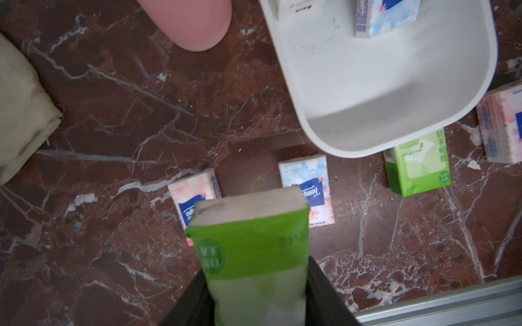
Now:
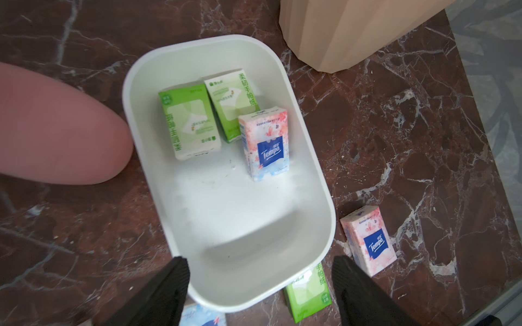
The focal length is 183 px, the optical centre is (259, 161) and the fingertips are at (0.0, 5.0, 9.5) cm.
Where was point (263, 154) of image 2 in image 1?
out of view
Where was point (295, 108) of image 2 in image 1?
out of view
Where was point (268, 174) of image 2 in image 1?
[388, 25]
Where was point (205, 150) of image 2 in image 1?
[308, 2]
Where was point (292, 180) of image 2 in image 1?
[412, 42]
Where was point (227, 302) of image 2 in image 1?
[344, 148]
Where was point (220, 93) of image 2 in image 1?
out of view
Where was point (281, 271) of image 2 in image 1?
[401, 131]
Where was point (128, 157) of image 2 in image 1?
[229, 19]
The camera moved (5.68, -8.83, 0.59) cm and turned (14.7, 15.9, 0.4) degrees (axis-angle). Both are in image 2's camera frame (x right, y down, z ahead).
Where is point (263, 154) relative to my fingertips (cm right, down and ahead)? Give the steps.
Match in image 1: out of view, so can't triangulate
Estimated depth: about 21.2 cm
Right of the camera = (x - centre x) * depth / focal length = (263 - 259) * 21.2 / 183 = 0.5 cm
Down from the camera = (y - centre y) * depth / focal length = (154 - 161) * 21.2 / 183 = -0.8 cm
From the fingertips = (right, down, depth) - fingertips = (0.5, -0.8, 21.2) - (0.0, 5.0, 9.5) = (0.5, -5.8, 11.7) cm
Is that point where the fingertips would close? no
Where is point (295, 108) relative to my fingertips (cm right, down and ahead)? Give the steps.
Match in image 1: out of view, so can't triangulate
Estimated depth: about 20.4 cm
Right of the camera: about 4.0 cm
Down from the camera: about -5.5 cm
From the fingertips = (right, down, depth) - fingertips = (4.0, -5.5, 20.4) - (0.0, 5.0, 9.5) = (4.0, -10.5, 10.9) cm
Is that point where the fingertips would close? no
